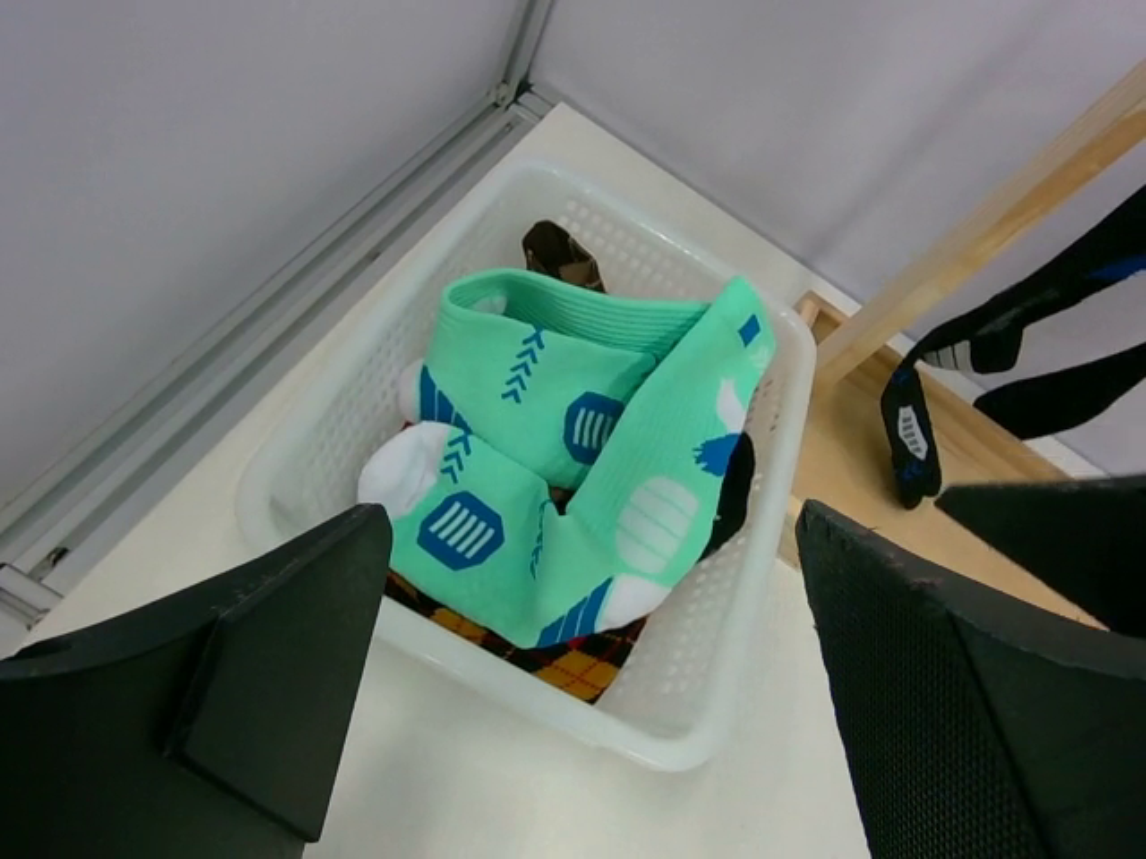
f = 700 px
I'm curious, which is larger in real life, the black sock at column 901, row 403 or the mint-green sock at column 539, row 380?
mint-green sock
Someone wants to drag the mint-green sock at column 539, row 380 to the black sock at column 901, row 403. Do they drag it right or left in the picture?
right
